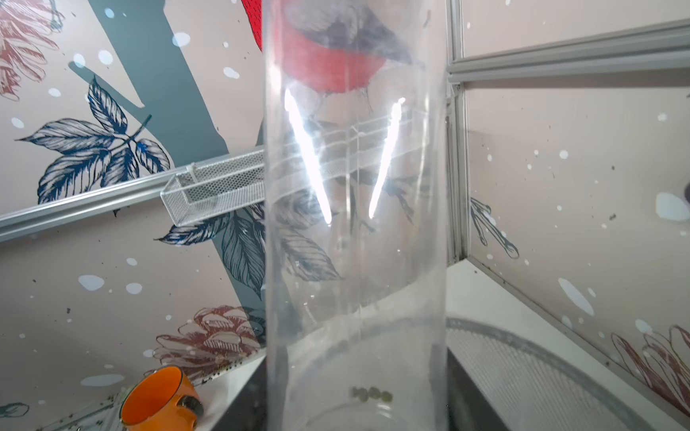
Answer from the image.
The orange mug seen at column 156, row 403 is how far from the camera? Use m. 0.459 metres
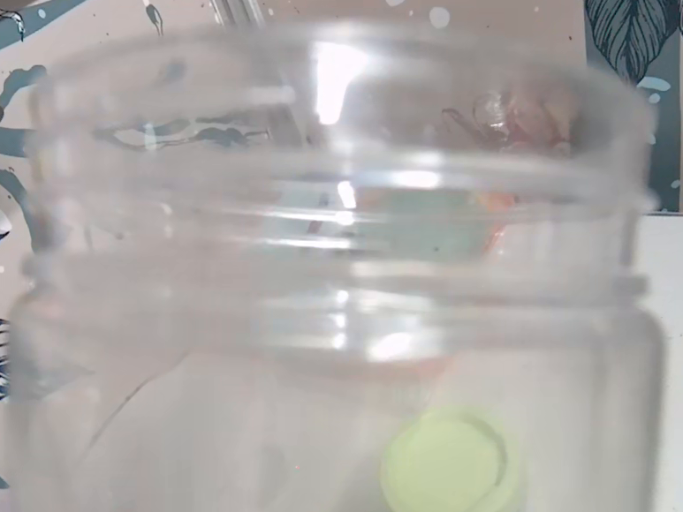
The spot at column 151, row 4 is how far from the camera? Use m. 0.748 metres
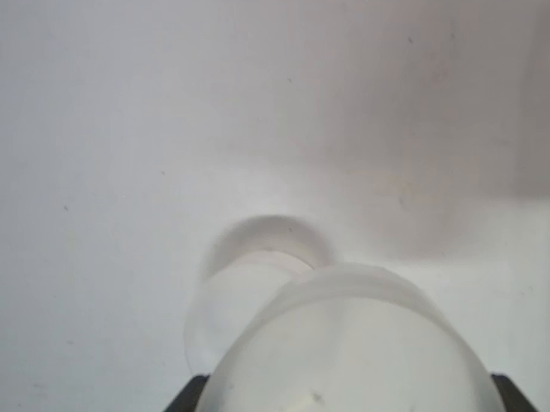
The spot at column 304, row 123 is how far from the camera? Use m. 0.146 metres
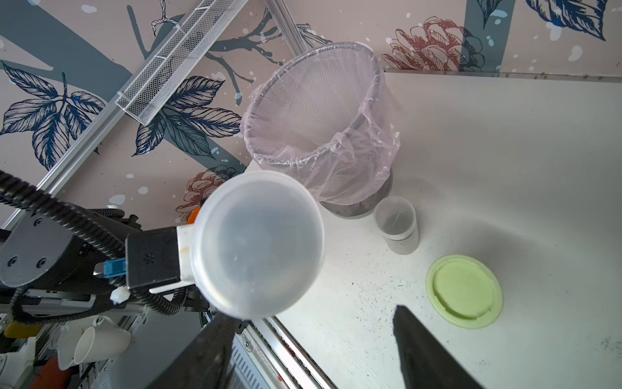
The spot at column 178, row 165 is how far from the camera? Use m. 0.691 metres
